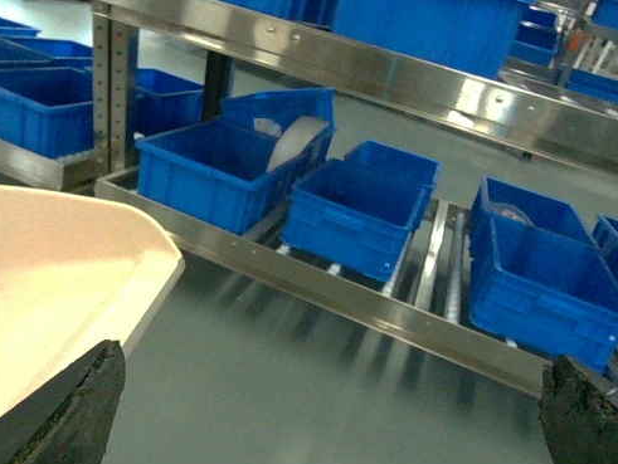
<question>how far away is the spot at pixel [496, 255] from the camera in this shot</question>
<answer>I'd estimate 4.4 ft.</answer>
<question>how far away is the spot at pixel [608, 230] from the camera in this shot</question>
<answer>I'd estimate 6.3 ft.</answer>
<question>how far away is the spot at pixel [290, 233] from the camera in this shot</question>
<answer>I'd estimate 4.6 ft.</answer>
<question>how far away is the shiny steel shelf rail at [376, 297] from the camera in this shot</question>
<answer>I'd estimate 4.2 ft.</answer>
